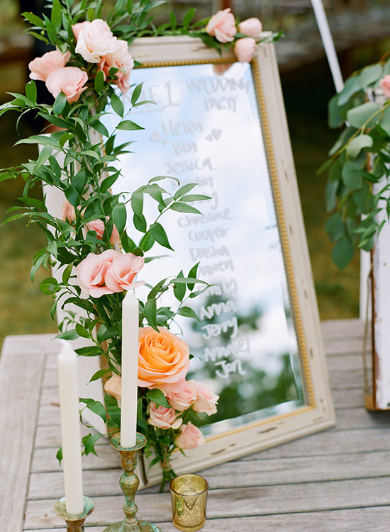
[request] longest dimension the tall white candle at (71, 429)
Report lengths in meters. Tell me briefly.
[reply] Looks like 0.21 m.
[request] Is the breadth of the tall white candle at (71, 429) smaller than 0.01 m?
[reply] no
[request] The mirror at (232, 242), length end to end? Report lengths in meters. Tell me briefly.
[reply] 0.71 m.
